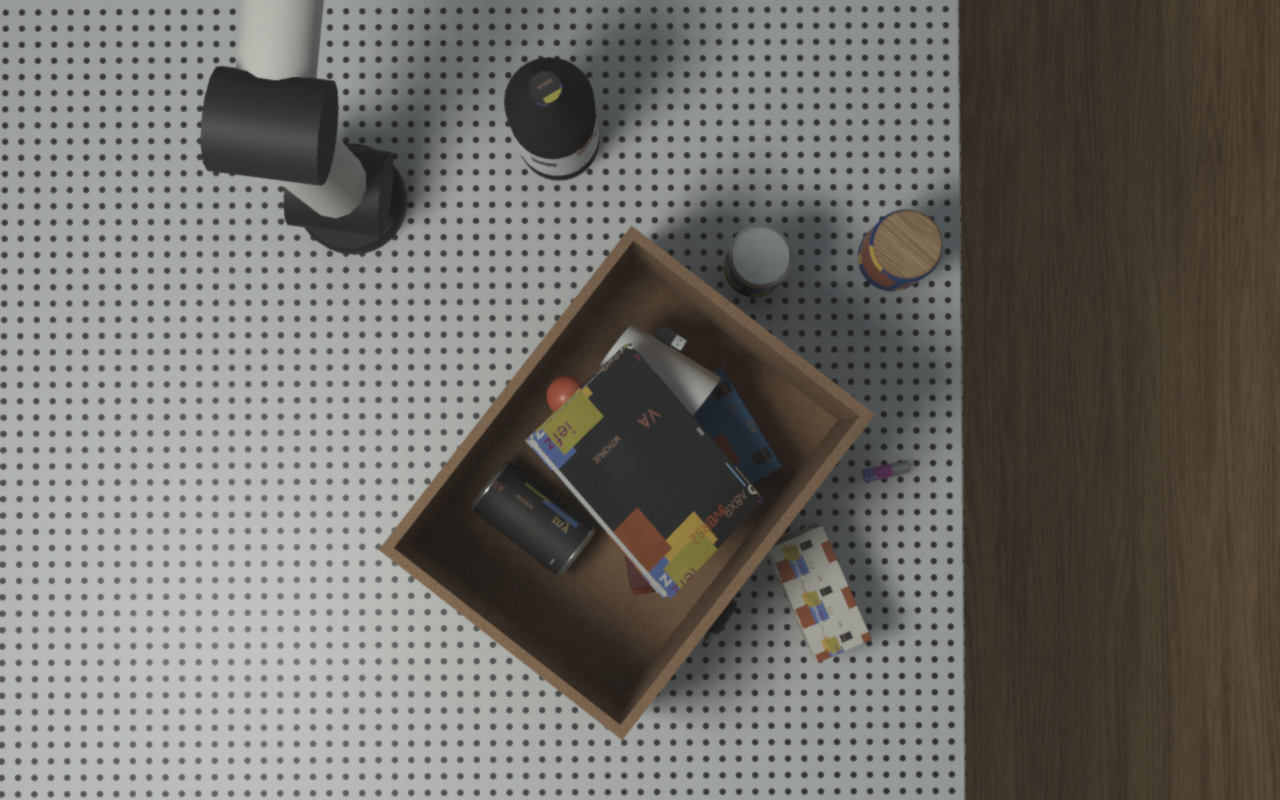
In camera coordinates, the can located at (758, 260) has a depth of 2.0 m.
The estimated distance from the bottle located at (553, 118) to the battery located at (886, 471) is 0.5 m.
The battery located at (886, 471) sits 2.1 m from the camera.
